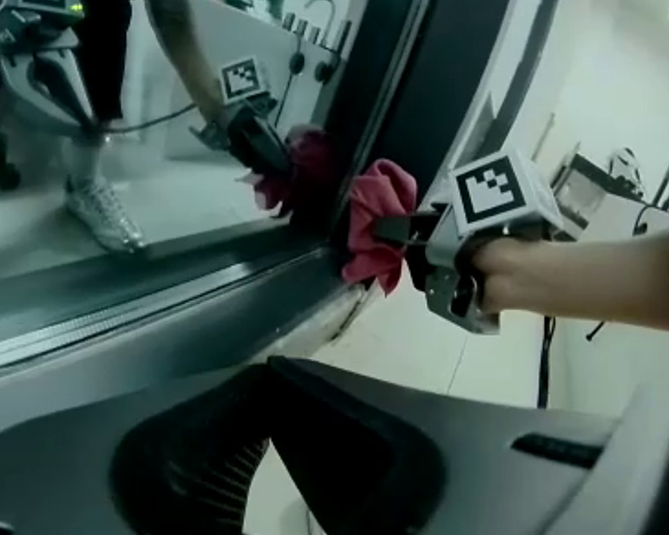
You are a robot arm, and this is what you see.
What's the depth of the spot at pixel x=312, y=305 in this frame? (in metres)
0.350 metres

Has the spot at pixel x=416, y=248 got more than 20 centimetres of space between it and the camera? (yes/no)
yes

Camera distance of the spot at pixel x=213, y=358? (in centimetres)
24.1 centimetres

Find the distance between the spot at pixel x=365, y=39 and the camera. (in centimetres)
31.7 centimetres

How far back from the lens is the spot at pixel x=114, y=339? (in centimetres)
19.6 centimetres

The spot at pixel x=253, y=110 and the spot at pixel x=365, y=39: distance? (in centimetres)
19.2 centimetres

